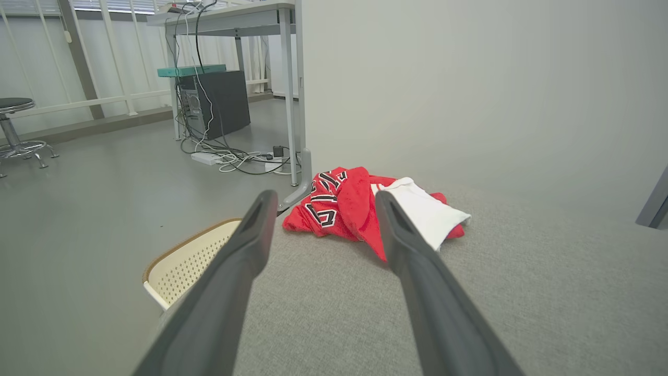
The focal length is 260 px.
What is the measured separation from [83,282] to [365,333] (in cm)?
103.6

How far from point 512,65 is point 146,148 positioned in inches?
86.52

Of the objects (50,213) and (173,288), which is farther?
(50,213)

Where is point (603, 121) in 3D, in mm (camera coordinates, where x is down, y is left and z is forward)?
(-130, -589, 531)

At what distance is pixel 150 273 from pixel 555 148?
39.78 inches

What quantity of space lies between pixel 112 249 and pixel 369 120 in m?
1.051

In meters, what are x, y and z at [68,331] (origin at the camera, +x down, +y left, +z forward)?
(0.408, 0.718, 0.643)

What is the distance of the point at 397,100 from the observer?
75.5 centimetres

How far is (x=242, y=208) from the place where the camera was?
111.0 centimetres

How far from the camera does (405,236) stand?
0.079 meters

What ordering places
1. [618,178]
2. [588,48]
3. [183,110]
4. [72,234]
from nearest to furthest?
1. [588,48]
2. [618,178]
3. [72,234]
4. [183,110]

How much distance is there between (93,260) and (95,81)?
1.990 meters

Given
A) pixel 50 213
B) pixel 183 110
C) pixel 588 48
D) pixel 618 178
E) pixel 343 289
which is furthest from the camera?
pixel 183 110

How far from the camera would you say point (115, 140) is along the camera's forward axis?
206.4cm

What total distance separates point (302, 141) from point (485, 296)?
2.835 ft

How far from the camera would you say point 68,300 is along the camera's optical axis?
73.4 centimetres

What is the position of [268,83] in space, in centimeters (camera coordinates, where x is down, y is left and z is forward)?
(-132.1, 88.7, 346.0)

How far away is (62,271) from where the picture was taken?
0.835 m

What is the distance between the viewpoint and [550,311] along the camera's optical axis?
224mm

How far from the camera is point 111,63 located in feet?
6.918

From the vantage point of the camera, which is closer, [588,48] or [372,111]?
[588,48]

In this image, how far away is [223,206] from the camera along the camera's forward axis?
113.9 cm

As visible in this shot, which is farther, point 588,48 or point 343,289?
point 588,48
